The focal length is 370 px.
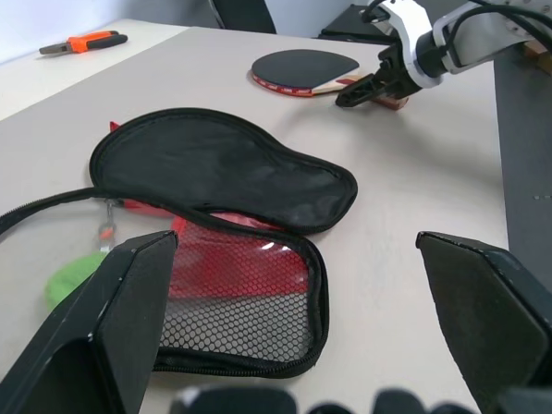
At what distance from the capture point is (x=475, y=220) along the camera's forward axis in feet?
1.002

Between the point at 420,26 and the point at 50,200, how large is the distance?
0.397m

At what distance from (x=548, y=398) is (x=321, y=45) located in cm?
68.7

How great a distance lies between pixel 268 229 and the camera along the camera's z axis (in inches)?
11.07

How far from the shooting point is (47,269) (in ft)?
0.851

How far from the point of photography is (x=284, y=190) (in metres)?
0.326

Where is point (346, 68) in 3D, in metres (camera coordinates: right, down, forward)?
(0.105, -0.207, 0.546)

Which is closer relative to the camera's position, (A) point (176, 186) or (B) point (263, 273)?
(B) point (263, 273)

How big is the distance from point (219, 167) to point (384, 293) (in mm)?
195

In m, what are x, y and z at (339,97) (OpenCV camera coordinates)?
(0.081, -0.140, 0.465)

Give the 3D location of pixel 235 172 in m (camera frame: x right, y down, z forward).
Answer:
(-0.039, -0.033, 0.349)

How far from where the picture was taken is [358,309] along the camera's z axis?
23.7 centimetres

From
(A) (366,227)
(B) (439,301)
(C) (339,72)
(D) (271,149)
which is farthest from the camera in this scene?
(C) (339,72)

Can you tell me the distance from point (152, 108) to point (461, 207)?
37.6 centimetres

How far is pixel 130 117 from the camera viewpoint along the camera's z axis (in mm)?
443

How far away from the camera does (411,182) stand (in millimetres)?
346

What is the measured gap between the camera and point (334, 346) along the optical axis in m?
0.217

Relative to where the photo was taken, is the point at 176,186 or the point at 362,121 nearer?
the point at 176,186

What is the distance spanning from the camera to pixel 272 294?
0.242 metres

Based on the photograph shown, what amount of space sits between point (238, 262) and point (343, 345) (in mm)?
90

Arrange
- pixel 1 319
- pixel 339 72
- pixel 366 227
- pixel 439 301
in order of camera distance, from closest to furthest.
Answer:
1. pixel 439 301
2. pixel 1 319
3. pixel 366 227
4. pixel 339 72

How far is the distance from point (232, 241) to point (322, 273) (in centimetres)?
7.1

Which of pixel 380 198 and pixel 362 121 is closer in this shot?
pixel 380 198
